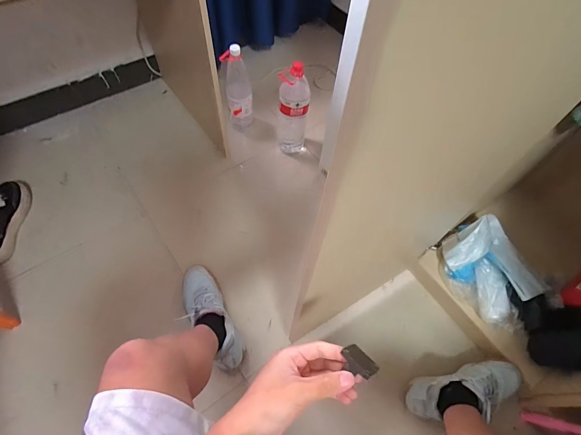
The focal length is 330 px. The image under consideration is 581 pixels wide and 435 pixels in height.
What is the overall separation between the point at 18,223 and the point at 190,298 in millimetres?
596

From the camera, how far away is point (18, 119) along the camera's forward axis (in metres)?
1.180

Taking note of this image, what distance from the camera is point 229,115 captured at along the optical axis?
1.220 m

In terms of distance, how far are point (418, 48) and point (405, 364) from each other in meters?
0.756

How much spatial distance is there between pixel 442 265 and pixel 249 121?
835 mm

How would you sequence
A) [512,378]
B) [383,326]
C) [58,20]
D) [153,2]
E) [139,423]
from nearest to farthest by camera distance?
1. [139,423]
2. [512,378]
3. [383,326]
4. [58,20]
5. [153,2]

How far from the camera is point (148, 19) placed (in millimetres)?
1233

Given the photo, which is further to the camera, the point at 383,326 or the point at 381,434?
the point at 383,326

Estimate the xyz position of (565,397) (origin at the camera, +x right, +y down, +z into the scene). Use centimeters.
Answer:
(57.4, 37.6, 68.9)

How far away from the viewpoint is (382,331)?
0.894 m

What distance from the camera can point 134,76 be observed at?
1338mm

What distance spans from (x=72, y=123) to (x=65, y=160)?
0.190m

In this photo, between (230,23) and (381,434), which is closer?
(381,434)

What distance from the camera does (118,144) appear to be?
1199 mm

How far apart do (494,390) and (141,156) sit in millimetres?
1259

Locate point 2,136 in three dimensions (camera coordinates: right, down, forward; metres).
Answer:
(-1.009, -0.286, 1.160)

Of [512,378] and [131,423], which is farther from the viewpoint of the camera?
[512,378]

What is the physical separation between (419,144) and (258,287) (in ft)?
1.840

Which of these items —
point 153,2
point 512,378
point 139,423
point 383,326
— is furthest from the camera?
point 153,2

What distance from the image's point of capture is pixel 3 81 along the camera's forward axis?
3.607 ft

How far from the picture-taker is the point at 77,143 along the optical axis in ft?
3.905

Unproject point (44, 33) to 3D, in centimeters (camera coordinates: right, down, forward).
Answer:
(-79.9, -59.8, 107.3)

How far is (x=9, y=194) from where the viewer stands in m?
0.968
